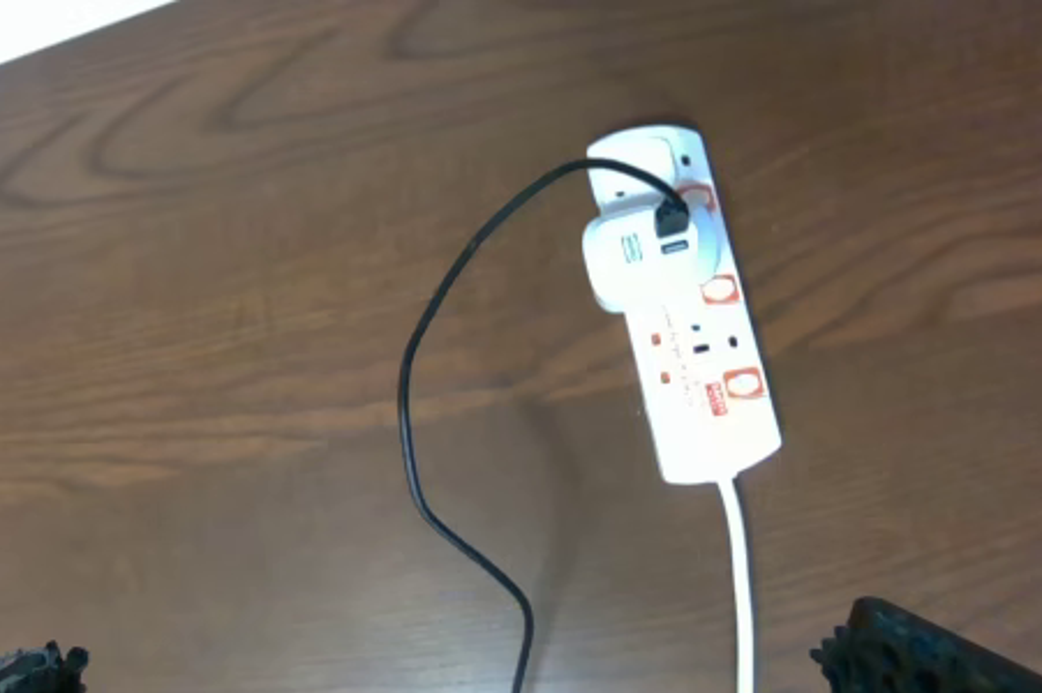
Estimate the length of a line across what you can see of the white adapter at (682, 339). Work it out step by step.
Real size ≈ 20.5 cm
Endpoints: (624, 133), (722, 480)
Size in the image = sqrt((722 - 624)^2 + (480 - 133)^2) = 361 px
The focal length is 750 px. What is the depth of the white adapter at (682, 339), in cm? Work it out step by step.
Distance = focal length * real size / size in the image = 750 * 20.5 / 361 = 42.6 cm
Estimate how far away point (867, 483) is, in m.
0.409
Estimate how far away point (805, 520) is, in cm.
41.4
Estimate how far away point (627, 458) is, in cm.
44.1
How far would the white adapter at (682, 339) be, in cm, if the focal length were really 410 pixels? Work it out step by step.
Distance = focal length * real size / size in the image = 410 * 20.5 / 361 = 23.3 cm
